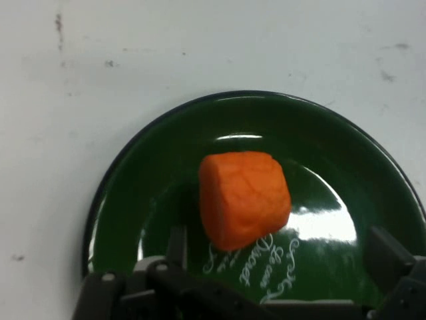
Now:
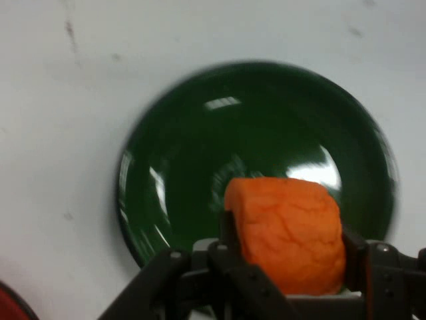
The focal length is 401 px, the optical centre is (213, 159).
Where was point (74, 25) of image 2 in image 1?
[66, 19]
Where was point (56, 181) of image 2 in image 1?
[13, 208]
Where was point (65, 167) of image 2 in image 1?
[27, 192]
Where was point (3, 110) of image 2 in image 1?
out of view
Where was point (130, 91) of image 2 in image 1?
[122, 107]
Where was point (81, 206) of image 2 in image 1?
[39, 245]
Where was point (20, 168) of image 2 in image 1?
out of view
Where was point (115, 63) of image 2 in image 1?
[109, 71]
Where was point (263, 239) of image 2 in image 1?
moved
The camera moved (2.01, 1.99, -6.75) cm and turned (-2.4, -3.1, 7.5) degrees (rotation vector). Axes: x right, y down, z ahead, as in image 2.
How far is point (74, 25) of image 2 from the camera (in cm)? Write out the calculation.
In image 1: (66, 19)
Lens distortion: small
Without the rotation = (66, 19) rotated by (2.4, 3.1, -7.5) degrees = (70, 22)
Parallax in x = 70 - 74 = -4 px, too small to triangulate
Depth ≈ 40.7 cm
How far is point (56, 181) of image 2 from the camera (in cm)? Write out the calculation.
In image 1: (13, 208)
Lens distortion: small
Without the rotation = (13, 208) rotated by (2.4, 3.1, -7.5) degrees = (47, 214)
Parallax in y = 214 - 181 = 33 px
Pixels from centre = 214 - 159 = 55 px
Depth = (focal length * move down - pixels from centre * move ahead) / parallax = (401 * 1.99 - 55 * (-6.75)) / 33 = (797.99 - (-371.25)) / 33 = 1169.24 / 33 = 35.4 cm
